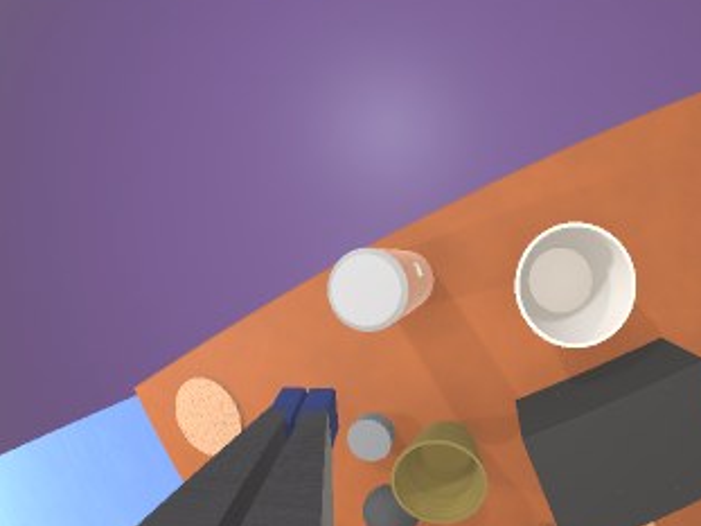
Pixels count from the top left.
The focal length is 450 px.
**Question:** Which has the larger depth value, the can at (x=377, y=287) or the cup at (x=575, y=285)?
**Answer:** Between the can at (x=377, y=287) and the cup at (x=575, y=285), the one lying at greater depth is the cup.

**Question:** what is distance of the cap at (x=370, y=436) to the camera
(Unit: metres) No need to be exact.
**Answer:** The cap at (x=370, y=436) has a depth from the camera of 0.40 metres.

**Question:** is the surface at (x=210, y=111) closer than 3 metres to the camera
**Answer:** Yes

